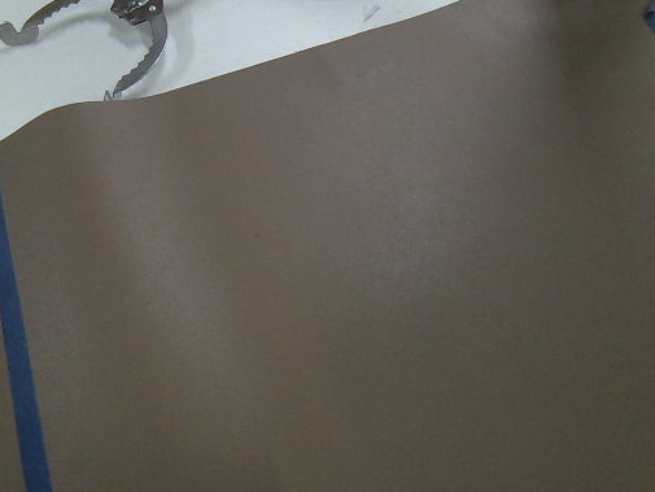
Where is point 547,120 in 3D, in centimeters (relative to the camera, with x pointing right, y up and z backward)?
(12.2, 7.0, -34.1)

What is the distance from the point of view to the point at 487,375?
261mm

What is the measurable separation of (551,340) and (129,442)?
0.611ft

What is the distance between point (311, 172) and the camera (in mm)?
322

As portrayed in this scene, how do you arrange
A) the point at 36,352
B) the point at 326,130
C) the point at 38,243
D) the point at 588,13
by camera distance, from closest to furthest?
the point at 36,352 → the point at 38,243 → the point at 326,130 → the point at 588,13

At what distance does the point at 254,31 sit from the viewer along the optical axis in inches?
21.39

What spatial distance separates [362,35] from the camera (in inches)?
14.97

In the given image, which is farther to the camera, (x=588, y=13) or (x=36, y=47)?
(x=36, y=47)

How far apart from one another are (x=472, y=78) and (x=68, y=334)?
0.262m

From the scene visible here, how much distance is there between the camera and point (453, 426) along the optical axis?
0.250 metres

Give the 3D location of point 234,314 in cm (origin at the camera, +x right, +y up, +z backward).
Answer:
(-4.3, -3.2, -27.7)

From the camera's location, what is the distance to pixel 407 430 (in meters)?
0.249

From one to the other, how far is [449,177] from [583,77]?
0.113m

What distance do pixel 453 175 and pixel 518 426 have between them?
0.432 ft

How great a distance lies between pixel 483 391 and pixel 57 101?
0.419 meters

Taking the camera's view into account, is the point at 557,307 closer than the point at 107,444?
No

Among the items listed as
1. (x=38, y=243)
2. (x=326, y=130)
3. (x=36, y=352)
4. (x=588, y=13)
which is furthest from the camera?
(x=588, y=13)

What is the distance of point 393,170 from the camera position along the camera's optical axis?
0.322 meters

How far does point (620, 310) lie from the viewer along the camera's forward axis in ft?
0.911

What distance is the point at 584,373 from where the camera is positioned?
262mm

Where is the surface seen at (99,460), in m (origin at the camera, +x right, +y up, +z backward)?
(-0.093, -0.087, -0.241)

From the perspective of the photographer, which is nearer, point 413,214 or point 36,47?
point 413,214

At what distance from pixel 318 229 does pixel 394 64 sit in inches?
5.03
